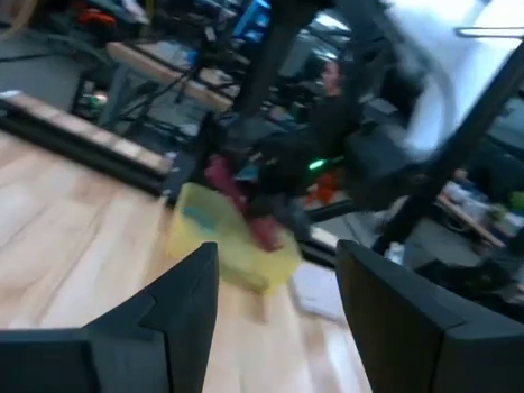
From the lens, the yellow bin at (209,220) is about 52.2 cm away.
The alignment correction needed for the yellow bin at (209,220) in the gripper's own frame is 6.1 cm left and 15.8 cm down.
